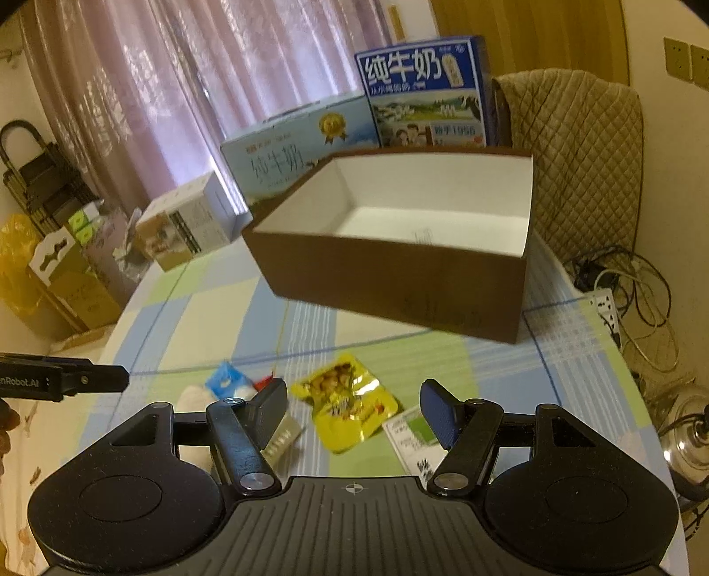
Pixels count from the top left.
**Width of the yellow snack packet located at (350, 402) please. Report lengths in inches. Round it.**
Around 3 in across.

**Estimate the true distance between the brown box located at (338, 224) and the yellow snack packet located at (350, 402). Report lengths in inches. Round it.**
Looks like 14 in.

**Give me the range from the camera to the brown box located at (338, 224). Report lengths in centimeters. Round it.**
The camera is 58 cm from the brown box located at (338, 224).

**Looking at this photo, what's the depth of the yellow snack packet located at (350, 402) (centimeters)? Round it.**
Roughly 31 cm.

